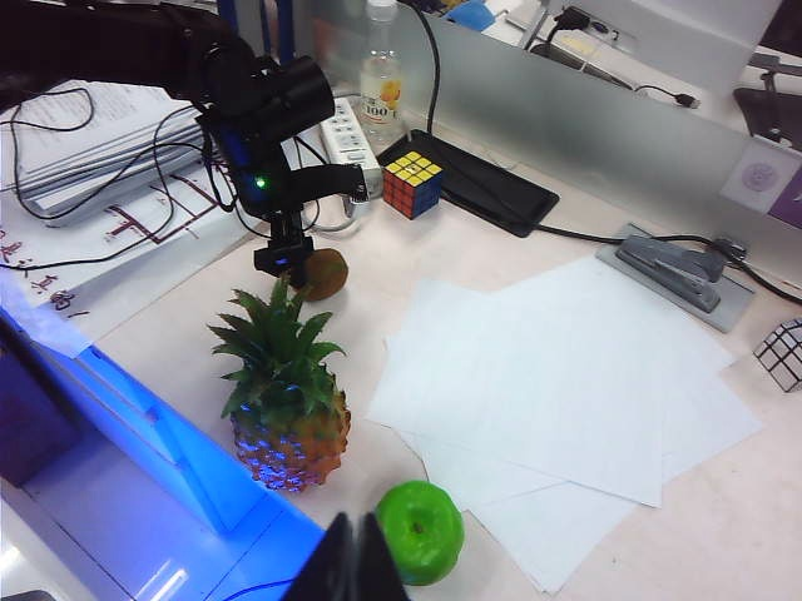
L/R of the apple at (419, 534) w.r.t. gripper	right
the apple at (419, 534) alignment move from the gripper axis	right: 1.3 cm; down: 32.3 cm
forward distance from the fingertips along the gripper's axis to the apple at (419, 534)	23.3 cm
